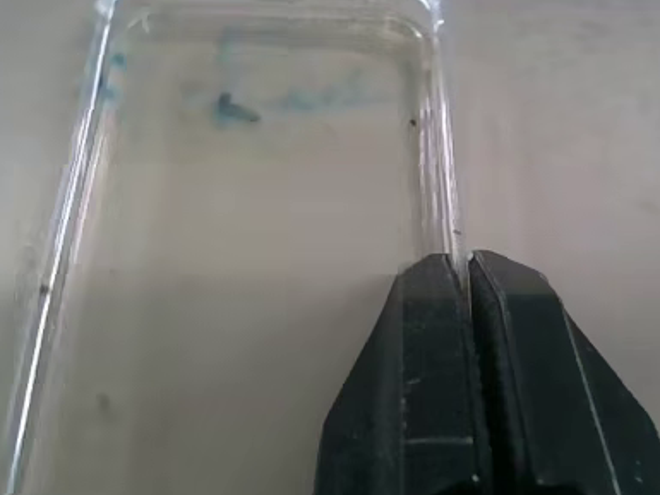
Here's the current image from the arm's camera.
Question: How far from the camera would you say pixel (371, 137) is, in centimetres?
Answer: Looks like 11.4 centimetres.

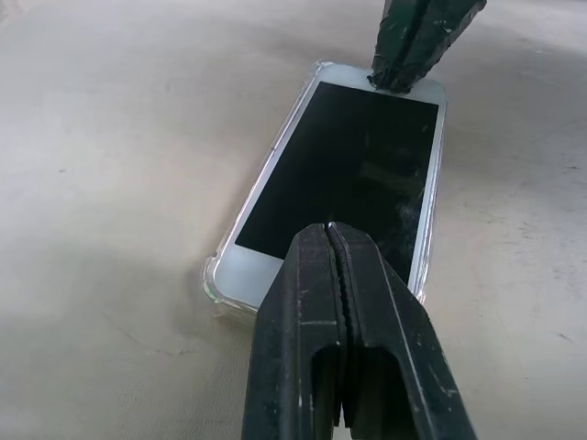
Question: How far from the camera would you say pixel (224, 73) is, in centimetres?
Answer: Looks like 16.5 centimetres.

